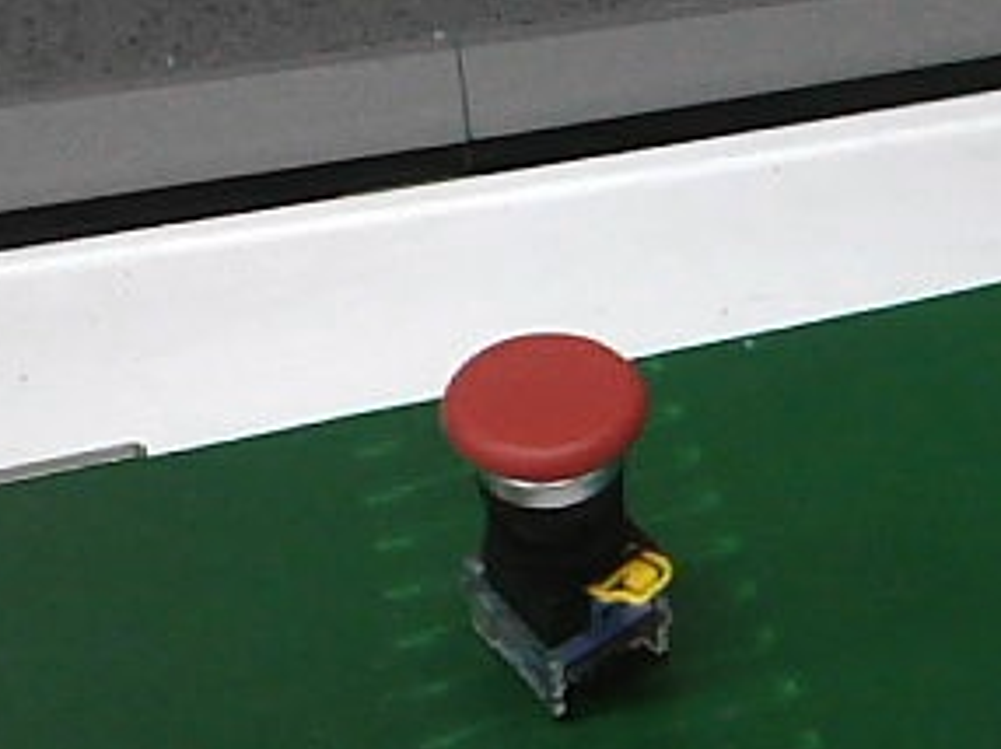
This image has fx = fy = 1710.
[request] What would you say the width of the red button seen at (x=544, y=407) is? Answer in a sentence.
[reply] Side to side, the width of the red button seen at (x=544, y=407) is about 37 mm.
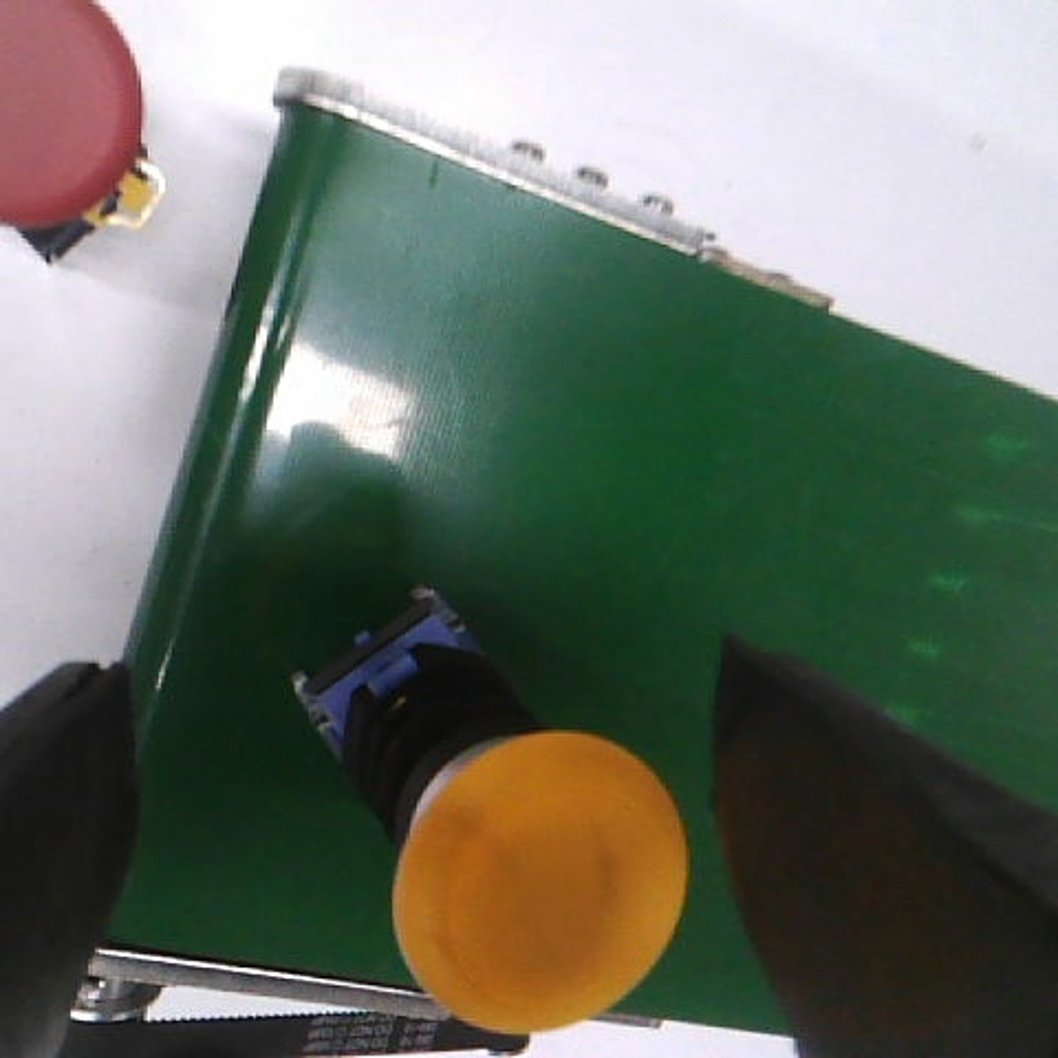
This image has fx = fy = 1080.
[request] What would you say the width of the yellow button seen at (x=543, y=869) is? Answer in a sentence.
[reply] Side to side, the width of the yellow button seen at (x=543, y=869) is about 36 mm.
